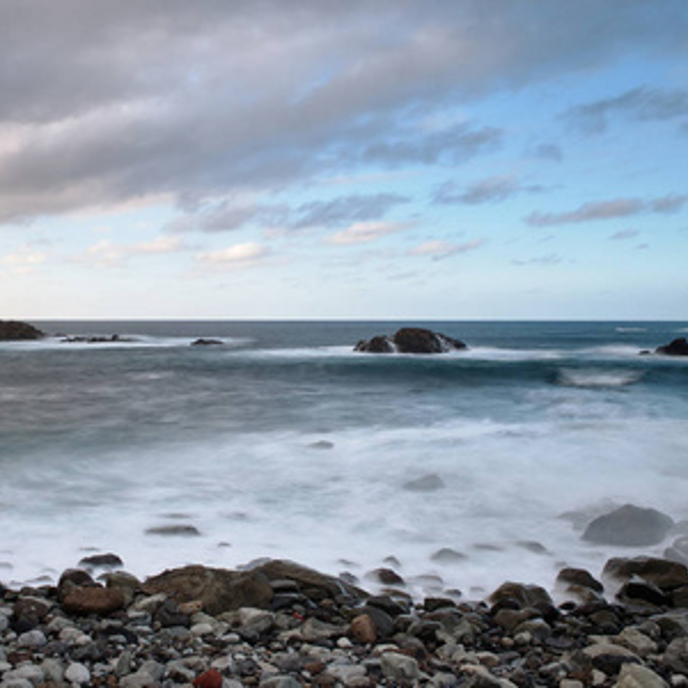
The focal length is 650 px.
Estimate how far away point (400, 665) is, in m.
4.227
